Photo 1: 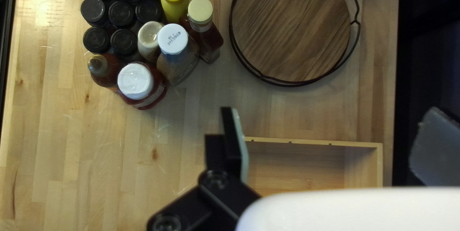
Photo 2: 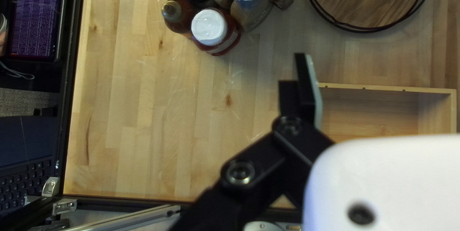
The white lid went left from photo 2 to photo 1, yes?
yes
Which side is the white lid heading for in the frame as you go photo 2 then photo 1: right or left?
left
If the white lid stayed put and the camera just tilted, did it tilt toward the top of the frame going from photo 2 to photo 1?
yes
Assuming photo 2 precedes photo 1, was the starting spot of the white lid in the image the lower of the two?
no
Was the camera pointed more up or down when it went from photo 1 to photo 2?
down
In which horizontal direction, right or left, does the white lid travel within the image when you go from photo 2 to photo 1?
left
